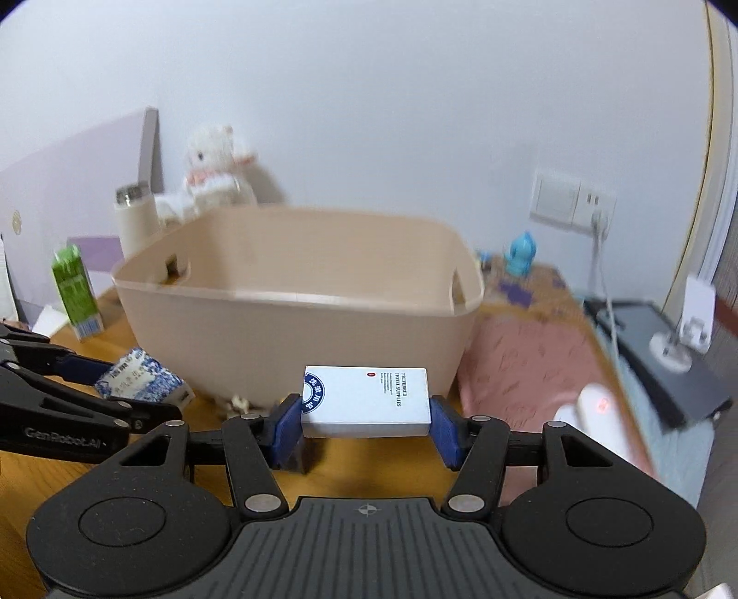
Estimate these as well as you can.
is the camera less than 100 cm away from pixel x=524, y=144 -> Yes
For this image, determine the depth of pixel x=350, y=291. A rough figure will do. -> 41 cm
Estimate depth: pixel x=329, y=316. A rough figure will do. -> 20 cm
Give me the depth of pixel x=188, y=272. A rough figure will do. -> 35 cm
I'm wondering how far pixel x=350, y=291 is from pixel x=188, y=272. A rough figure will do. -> 19 cm
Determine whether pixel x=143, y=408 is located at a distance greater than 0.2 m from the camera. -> No
